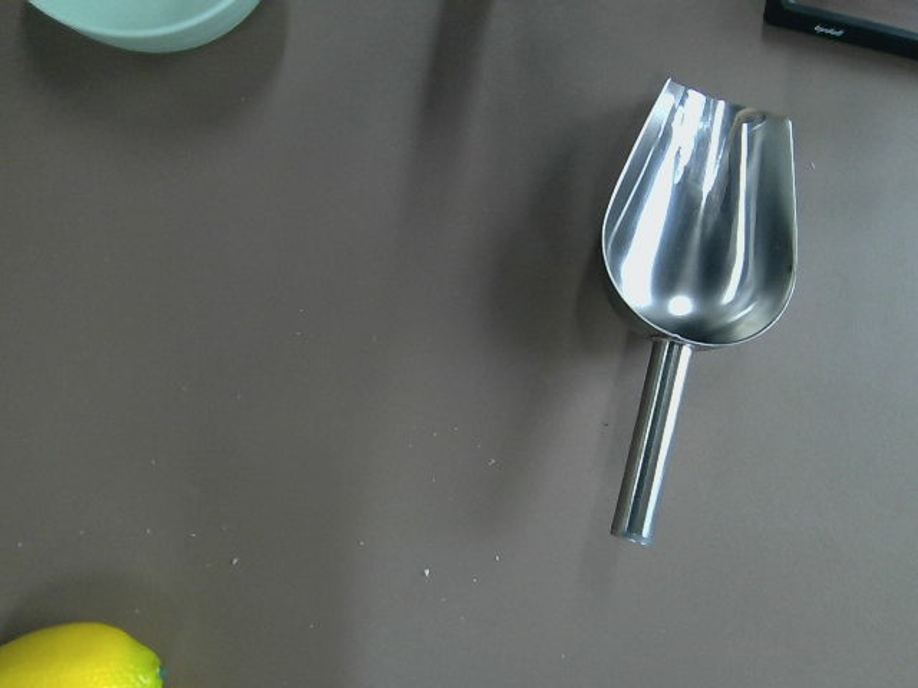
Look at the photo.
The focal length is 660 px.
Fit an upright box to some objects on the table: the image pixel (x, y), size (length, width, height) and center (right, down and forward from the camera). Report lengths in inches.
- metal scoop: [699, 230]; [8.8, 3.6, 2.1]; [4.3, -0.8, 12.9] in

